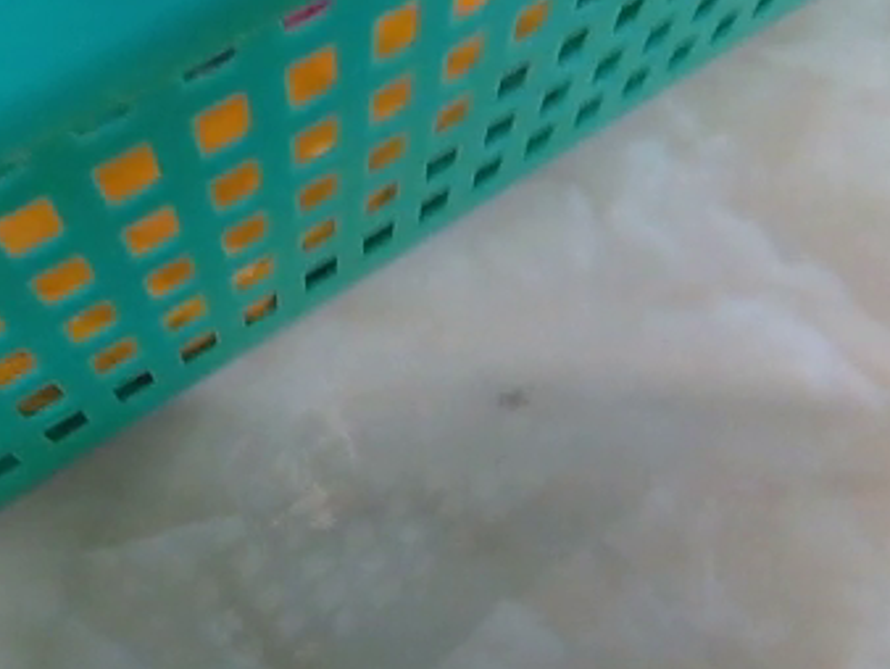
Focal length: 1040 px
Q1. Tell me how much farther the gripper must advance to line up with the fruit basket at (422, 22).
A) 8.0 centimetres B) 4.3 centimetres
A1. B

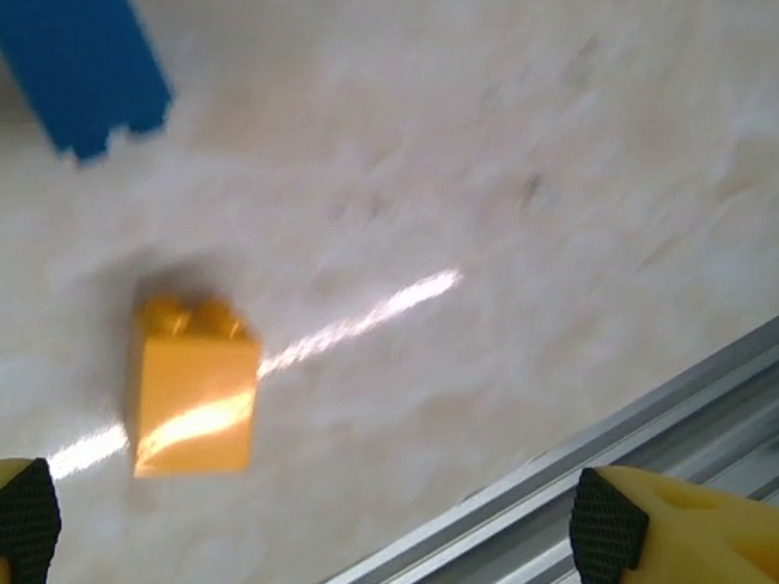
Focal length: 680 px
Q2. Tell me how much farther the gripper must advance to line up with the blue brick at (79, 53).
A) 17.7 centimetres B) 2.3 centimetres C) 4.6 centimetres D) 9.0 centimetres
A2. D

